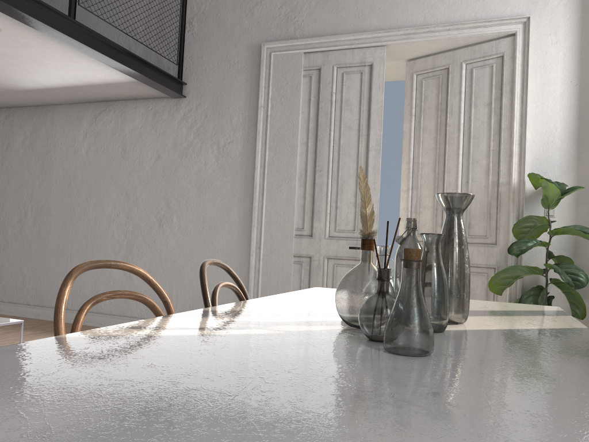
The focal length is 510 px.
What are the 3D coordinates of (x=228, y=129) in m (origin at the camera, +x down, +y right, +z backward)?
(-0.96, -0.66, -5.09)

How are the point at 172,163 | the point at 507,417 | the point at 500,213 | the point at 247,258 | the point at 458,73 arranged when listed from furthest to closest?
1. the point at 172,163
2. the point at 247,258
3. the point at 458,73
4. the point at 500,213
5. the point at 507,417

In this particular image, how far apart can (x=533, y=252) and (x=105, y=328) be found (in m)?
3.73

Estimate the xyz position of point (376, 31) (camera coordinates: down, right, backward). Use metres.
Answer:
(-1.73, 0.73, -4.55)

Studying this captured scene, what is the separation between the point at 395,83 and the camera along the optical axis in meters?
42.5

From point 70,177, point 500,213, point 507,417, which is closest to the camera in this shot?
point 507,417

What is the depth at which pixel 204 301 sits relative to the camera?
1.66 m

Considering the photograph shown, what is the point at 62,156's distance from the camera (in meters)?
5.83

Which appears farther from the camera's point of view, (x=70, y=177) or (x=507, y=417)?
(x=70, y=177)

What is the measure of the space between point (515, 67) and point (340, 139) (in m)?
1.57

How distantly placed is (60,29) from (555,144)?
3.90 metres

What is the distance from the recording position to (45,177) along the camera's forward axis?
232 inches

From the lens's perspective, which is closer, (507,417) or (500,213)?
(507,417)

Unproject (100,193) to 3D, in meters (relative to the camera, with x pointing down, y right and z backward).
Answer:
(-0.35, -2.13, -5.61)

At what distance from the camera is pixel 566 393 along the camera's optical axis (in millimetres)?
782

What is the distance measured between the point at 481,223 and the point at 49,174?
471 centimetres

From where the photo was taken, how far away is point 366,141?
4622 mm

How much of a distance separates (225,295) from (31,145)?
10.1 ft

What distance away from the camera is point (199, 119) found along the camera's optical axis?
5.21 meters

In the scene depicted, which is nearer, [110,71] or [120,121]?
[110,71]

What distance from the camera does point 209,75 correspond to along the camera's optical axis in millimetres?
5196

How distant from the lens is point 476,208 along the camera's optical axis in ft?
14.3

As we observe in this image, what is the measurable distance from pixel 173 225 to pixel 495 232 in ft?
10.1
